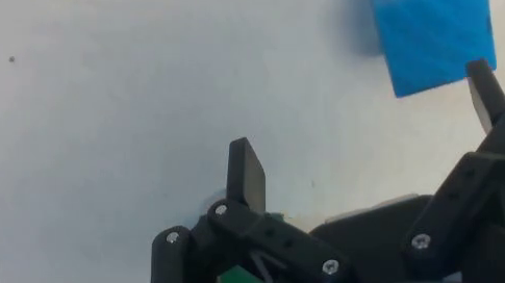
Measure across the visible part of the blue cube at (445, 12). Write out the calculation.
Physical size ≈ 4.9 cm
Endpoints: (377, 32), (488, 1)
Size in the image = √((488 - 377)² + (32 - 1)²) = 115 px
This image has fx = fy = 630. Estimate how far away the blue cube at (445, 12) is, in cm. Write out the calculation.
Depth = focal length · physical size / size in the image = 630 · 4.9 / 115 = 26.8 cm
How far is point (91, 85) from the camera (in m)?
0.365
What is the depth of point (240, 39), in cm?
34.6
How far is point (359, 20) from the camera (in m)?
0.339
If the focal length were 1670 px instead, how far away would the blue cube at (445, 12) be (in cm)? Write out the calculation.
Depth = focal length · physical size / size in the image = 1670 · 4.9 / 115 = 71.2 cm
